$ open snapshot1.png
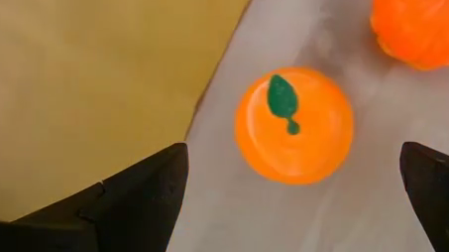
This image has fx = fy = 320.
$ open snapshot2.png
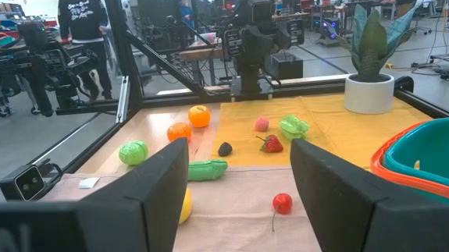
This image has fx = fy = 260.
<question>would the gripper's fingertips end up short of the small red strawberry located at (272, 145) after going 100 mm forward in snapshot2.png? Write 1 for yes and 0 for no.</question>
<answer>1</answer>
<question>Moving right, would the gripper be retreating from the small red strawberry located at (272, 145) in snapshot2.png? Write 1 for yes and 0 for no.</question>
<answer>0</answer>
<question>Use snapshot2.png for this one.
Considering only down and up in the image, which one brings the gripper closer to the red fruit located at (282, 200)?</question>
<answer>Down.</answer>
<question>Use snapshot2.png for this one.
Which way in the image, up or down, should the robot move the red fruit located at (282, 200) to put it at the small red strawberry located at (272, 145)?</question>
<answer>Up.</answer>
